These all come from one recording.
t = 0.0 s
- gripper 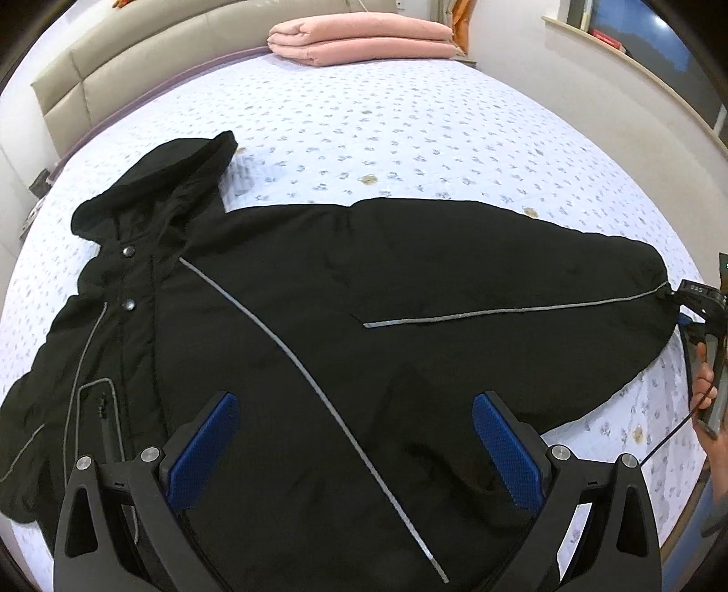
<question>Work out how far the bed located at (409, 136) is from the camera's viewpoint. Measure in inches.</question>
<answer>14.9</answer>
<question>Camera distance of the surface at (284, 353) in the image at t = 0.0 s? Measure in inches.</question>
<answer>7.8</answer>
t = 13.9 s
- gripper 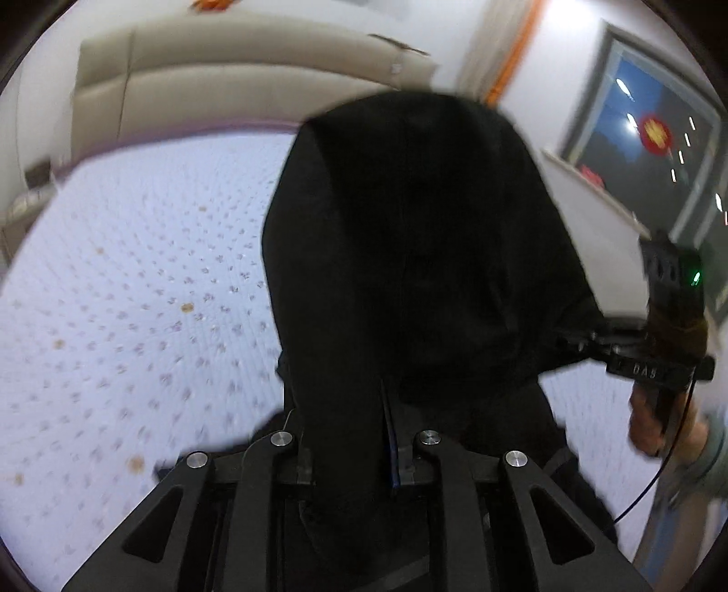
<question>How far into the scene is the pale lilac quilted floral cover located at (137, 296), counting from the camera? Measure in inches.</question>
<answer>12.5</answer>
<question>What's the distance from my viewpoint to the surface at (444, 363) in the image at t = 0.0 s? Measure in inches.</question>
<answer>7.3</answer>
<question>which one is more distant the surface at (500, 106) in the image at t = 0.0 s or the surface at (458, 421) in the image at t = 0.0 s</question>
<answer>surface at (500, 106) in the image at t = 0.0 s</answer>
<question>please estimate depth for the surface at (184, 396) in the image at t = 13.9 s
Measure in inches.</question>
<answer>10.2</answer>
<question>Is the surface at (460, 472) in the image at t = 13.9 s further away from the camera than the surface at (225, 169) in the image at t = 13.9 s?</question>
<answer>no</answer>
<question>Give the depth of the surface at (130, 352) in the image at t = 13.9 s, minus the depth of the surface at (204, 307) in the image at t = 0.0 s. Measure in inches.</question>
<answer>1.8</answer>
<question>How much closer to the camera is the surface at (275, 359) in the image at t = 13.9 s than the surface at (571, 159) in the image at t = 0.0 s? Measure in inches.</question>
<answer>2.5</answer>
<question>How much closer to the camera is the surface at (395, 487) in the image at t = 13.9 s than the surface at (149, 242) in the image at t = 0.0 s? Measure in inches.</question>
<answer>7.0</answer>
